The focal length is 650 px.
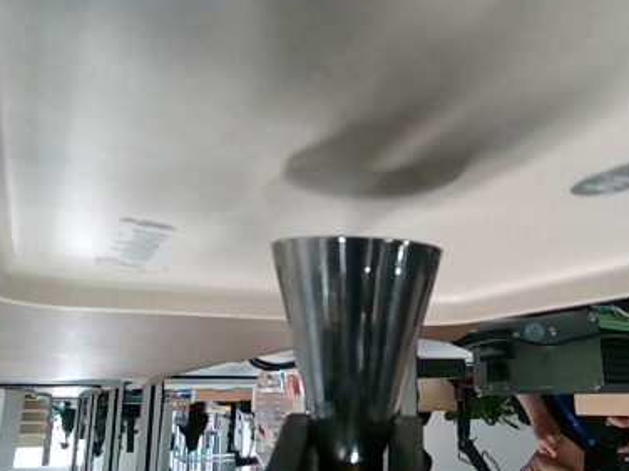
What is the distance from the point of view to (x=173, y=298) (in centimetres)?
31.8

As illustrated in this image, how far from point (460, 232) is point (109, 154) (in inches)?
4.43

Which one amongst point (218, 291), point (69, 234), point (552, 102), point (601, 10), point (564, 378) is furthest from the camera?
point (564, 378)

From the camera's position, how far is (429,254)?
0.134 metres

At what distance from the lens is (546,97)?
0.113 metres

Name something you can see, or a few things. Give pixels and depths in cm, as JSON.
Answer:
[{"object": "small shiny steel cup", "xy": [352, 309], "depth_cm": 13.1}]

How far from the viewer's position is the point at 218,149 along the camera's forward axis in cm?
14.2

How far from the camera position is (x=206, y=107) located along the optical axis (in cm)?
12.2

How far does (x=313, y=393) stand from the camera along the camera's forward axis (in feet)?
0.460

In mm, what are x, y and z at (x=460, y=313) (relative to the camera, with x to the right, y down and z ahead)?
(78, 42, 340)

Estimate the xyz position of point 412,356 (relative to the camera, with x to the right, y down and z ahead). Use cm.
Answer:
(2.1, 2.6, 14.0)

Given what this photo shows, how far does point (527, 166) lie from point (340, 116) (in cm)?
5.0

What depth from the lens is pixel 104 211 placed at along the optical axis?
0.188m

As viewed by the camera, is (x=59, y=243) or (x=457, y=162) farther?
(x=59, y=243)

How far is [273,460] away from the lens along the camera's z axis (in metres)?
0.139

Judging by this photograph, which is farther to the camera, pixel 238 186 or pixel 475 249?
pixel 475 249

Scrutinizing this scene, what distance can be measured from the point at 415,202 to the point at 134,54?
93mm

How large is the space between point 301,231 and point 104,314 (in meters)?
0.239
